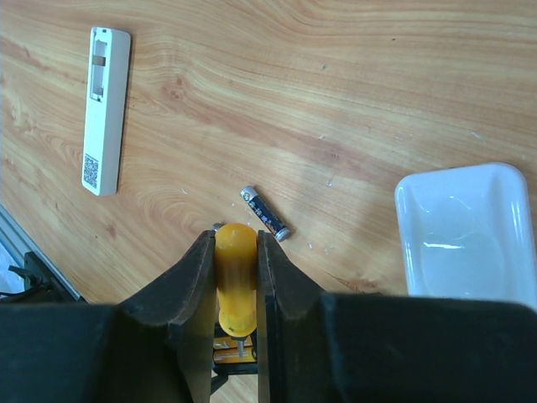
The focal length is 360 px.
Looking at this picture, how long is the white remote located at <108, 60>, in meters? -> 0.147m
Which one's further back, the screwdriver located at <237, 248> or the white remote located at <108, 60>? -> the white remote
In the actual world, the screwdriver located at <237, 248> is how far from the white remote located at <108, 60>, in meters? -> 0.245m
